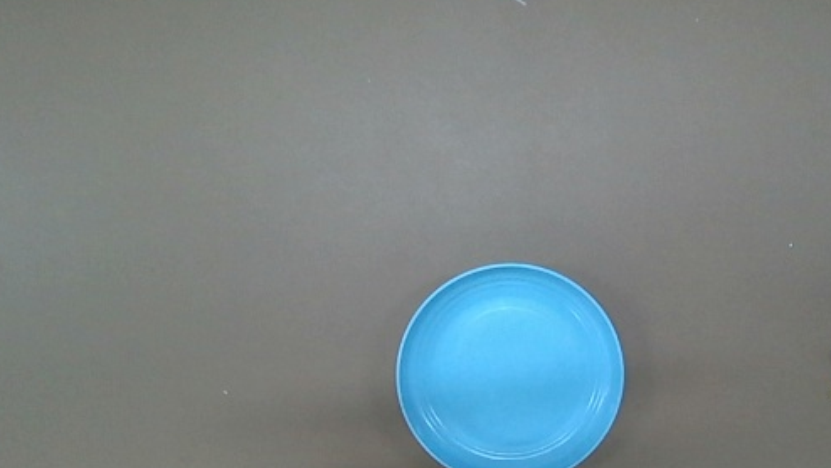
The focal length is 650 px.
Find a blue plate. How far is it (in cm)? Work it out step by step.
Location: (510, 366)
Edges: (397, 375), (623, 375)
Apparent size = 623 - 397 = 226 px
Physical size ≈ 19.6 cm
Distance = focal length · physical size / apparent size = 650 · 19.6 / 226 = 56.4 cm
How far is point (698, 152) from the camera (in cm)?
56.7
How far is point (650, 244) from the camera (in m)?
0.577
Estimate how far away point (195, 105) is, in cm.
55.2
